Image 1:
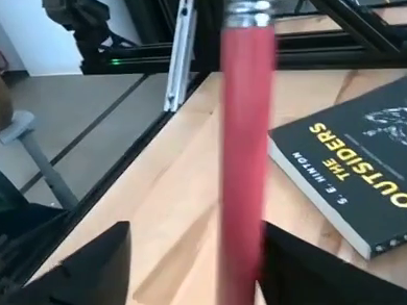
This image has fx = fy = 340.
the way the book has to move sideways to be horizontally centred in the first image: left.
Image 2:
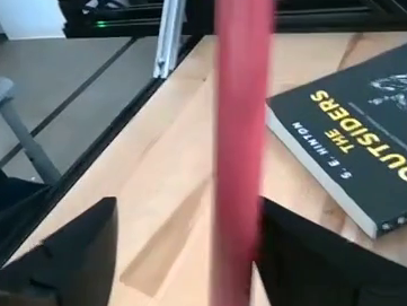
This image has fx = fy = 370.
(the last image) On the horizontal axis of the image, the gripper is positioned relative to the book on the left.
